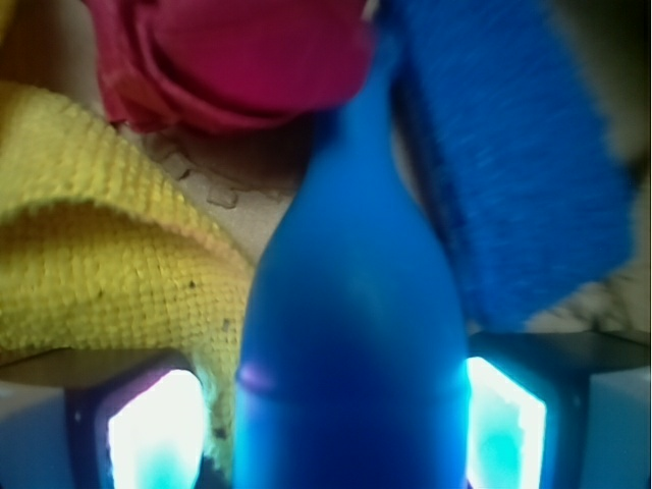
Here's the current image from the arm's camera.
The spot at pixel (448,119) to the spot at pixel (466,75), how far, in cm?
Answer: It's about 1.1 cm.
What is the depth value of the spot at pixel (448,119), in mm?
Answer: Depth: 80 mm.
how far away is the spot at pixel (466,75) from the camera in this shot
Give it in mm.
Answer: I'd estimate 78 mm.
